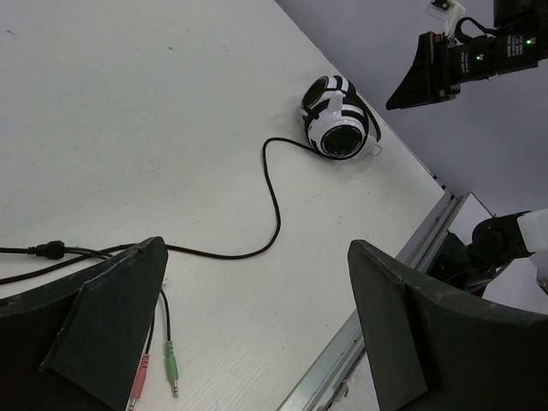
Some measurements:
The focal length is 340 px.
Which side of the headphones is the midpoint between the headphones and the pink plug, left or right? left
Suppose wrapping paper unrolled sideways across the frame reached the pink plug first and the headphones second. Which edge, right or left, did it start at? left
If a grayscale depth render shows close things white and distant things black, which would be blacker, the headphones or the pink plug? the headphones
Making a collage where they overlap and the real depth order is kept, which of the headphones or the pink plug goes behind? the headphones
